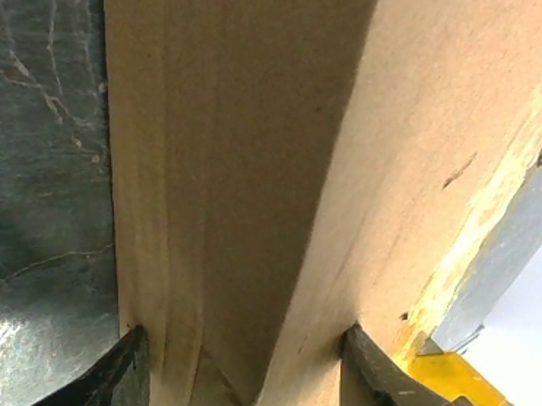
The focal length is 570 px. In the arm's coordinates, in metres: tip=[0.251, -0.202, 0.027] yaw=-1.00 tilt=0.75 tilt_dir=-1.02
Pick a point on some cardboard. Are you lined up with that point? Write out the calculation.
Cardboard: at (339, 91)
Spot straight below the gripper: (244, 343)
Gap right in the image ≈ -0.007 m (as if seen from straight overhead; perspective puts the point's pixel right of the landing spot)
Gap up in the image ≈ 0.090 m
Image right, in the arm's axes = (cos(yaw), sin(yaw)) = (cos(-1.00), sin(-1.00)) = (0.540, -0.841)
Image up, in the arm's axes = (-sin(yaw), cos(yaw)) = (0.841, 0.540)
Move = gap right · image right + gap up · image up = -0.007 · (0.540, -0.841) + 0.090 · (0.841, 0.540) = (0.072, 0.054) m
New position = tip + move = (0.251, -0.202) + (0.072, 0.054) = (0.323, -0.148) m
Distance to move = √(0.072² + 0.054²) = 0.090 m
Lined up (within 0.02 m)? 0.090 ≥ 0.02, so no
